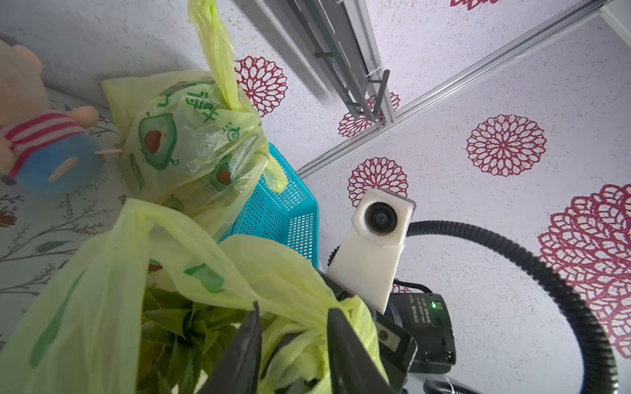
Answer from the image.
Q: Camera-to-plush doll near (49, 158) range?
A: about 224 mm
Q: In the gripper's frame of reference, is the plush doll near (49, 158) up or down from the jaws' axis, and how much?
A: up by 19 mm
Q: The plush doll near (49, 158): left or right of the hand?
A: left
Q: Relative to my fingertips, how far to the side is the plastic bag near (196, 158)?
A: left by 118 mm
Q: How far must the end effector move forward until its tips are level with the plastic bag near (196, 158)?
A: about 179 mm
